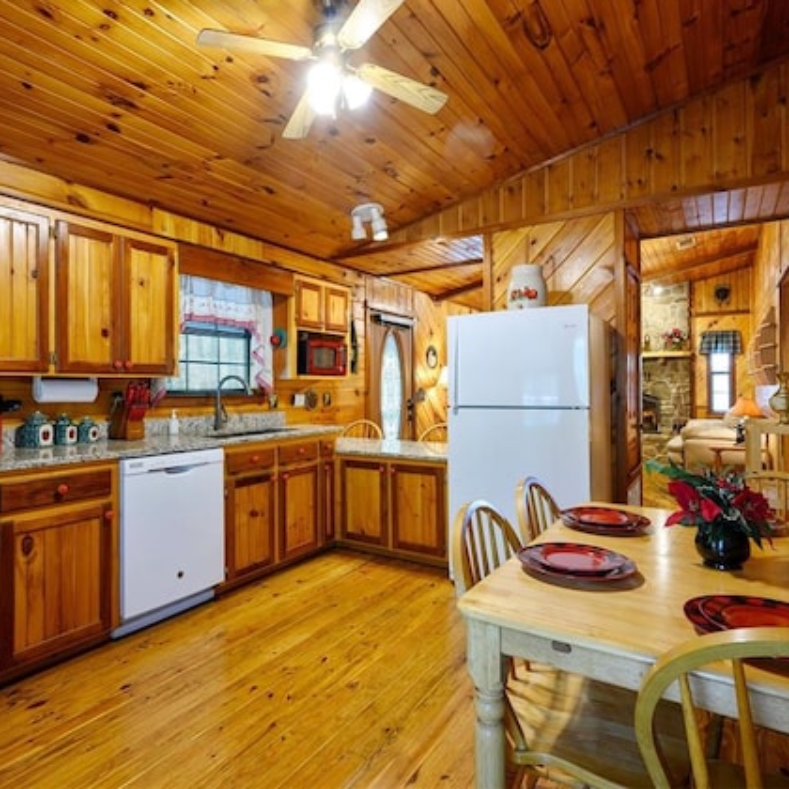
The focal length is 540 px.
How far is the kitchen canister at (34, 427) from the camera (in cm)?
275.8
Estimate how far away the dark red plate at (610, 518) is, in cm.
181.3
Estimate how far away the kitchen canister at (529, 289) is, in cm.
340.6
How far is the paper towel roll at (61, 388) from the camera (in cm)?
285.4
